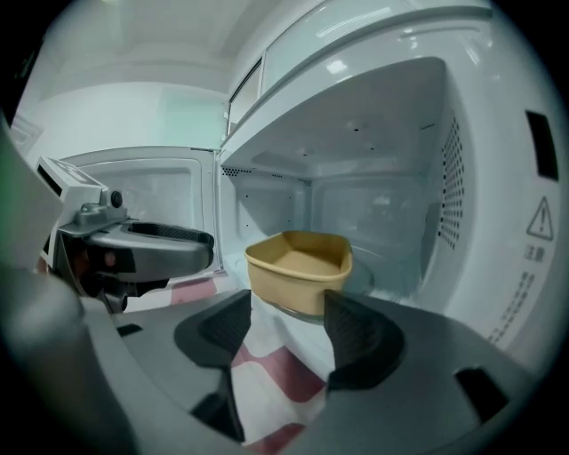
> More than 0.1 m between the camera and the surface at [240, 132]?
yep
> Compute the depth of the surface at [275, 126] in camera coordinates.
10 cm
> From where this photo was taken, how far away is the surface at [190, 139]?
120 cm
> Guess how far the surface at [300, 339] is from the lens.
10 cm
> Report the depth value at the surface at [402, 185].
21 cm
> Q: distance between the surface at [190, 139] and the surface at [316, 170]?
170 cm
